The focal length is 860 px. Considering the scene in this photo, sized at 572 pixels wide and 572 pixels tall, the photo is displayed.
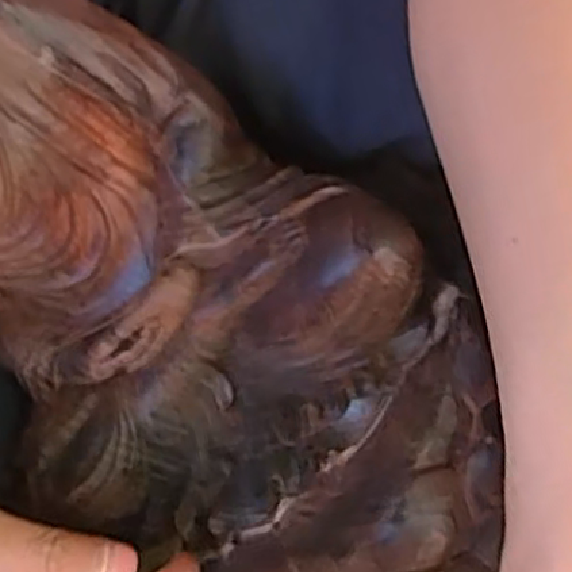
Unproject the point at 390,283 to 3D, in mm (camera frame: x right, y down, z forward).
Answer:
(31, -1, 266)

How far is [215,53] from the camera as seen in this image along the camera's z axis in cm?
33.6

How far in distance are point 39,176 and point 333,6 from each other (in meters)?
0.125

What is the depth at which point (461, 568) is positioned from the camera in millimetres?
265

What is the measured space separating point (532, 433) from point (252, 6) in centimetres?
18.7

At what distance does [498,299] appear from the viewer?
0.260 m

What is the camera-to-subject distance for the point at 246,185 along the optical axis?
1.016 feet

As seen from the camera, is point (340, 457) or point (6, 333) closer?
point (340, 457)

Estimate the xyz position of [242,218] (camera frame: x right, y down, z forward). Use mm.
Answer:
(-16, -24, 300)

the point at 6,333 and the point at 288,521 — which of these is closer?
the point at 288,521

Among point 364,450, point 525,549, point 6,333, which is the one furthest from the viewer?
point 6,333

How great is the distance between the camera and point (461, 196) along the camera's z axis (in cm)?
27.6

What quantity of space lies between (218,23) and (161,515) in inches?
7.41

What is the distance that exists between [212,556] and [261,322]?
0.087m

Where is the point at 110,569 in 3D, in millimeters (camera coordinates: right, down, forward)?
(-55, 88, 264)

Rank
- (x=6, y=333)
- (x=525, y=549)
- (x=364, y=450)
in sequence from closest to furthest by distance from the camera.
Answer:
(x=525, y=549), (x=364, y=450), (x=6, y=333)

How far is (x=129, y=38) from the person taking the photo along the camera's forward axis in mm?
292

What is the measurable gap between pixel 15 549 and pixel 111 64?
0.160 m

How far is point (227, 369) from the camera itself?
0.310 meters

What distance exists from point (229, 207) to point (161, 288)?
3.7cm

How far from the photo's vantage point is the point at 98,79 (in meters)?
0.290

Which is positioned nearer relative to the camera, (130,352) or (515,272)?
(515,272)

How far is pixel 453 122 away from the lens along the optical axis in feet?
0.878
